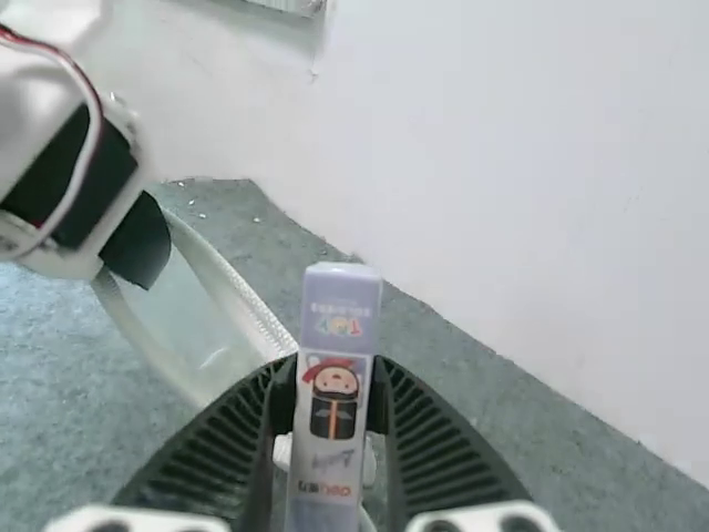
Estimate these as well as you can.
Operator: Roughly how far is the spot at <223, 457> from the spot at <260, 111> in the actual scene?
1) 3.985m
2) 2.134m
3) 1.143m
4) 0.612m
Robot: 4)
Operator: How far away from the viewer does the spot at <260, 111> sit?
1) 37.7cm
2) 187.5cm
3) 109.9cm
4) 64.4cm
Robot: 4)
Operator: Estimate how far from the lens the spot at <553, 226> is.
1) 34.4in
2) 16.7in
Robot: 2)
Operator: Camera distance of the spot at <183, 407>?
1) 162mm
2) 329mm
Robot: 2)
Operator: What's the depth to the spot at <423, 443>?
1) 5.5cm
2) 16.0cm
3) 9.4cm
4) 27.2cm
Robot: 3)
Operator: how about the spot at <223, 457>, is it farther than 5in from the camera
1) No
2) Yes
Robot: 1)
